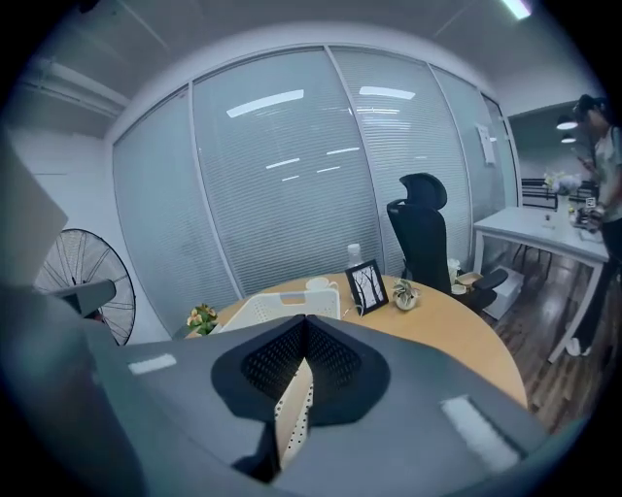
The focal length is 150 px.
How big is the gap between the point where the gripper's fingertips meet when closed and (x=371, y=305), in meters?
0.401

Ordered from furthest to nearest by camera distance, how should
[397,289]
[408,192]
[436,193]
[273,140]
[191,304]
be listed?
[191,304]
[273,140]
[408,192]
[436,193]
[397,289]

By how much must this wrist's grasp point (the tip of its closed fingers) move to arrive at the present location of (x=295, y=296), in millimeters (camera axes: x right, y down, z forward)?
(-28, 79, 268)

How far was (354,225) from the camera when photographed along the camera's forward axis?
2.983 feet

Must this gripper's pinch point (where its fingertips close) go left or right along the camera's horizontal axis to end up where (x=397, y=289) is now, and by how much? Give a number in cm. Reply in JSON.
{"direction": "right", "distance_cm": 25.6}

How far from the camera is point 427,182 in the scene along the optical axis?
0.504 m

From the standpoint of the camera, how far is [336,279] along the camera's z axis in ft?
2.146

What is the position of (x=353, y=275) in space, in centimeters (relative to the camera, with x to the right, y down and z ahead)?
(13.4, 8.9, 43.6)

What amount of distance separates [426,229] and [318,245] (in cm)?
59.5

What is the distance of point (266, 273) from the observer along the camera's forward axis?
94.9cm

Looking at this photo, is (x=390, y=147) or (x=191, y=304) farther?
(x=191, y=304)

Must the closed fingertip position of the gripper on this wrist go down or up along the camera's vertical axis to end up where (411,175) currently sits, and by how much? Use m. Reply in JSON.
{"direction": "up", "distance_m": 0.376}

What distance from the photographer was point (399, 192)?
2.847ft

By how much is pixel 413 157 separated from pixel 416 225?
0.646m

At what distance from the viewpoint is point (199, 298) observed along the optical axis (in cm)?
96.3

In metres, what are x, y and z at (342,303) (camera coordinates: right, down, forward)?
(0.118, 0.204, 0.498)

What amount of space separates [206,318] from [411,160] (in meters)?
1.386

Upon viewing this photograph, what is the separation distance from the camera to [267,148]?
0.765 m

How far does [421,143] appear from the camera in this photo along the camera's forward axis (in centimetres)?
78.8

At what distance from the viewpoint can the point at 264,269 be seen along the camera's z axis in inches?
37.08

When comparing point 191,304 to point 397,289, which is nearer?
point 397,289

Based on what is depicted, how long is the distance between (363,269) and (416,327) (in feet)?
0.737

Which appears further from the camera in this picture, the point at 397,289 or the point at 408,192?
the point at 408,192

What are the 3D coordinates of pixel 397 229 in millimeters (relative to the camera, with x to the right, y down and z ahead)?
(522, -99, 802)

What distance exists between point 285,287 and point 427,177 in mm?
815

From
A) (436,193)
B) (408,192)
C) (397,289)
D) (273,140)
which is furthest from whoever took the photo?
(273,140)

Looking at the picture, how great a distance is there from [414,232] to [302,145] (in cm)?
77.1
